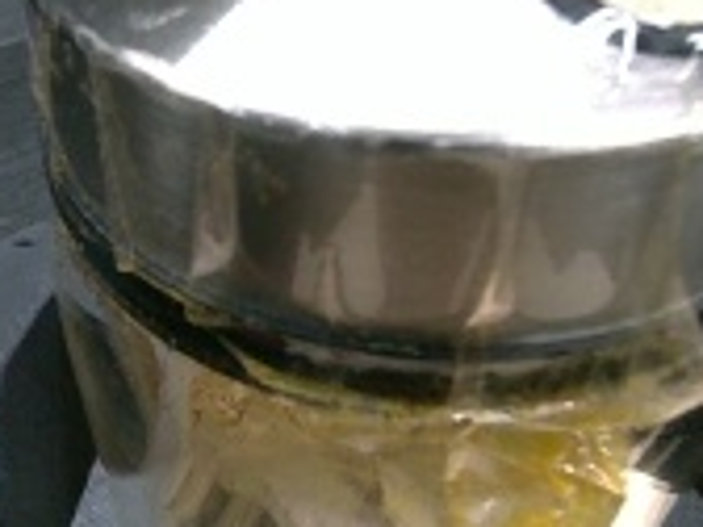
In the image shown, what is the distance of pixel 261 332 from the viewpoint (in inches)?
2.43

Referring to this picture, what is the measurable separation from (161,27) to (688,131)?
0.032 m

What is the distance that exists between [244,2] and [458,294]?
0.023 m

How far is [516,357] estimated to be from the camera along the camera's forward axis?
0.061 metres

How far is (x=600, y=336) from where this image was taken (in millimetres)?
62

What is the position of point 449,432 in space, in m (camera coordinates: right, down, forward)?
(0.007, 0.012, 0.065)

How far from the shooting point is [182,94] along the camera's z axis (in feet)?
0.170

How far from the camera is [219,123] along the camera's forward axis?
52 mm

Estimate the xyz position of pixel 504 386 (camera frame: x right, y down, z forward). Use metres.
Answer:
(0.010, 0.008, 0.063)

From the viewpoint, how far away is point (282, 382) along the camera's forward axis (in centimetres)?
6.4

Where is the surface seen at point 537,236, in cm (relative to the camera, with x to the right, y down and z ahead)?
(1.1, -0.2, 5.5)

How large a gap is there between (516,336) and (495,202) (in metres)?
0.011

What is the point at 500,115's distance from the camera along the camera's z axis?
5.2cm

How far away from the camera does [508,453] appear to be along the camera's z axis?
0.066m

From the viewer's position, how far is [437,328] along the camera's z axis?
0.194 feet
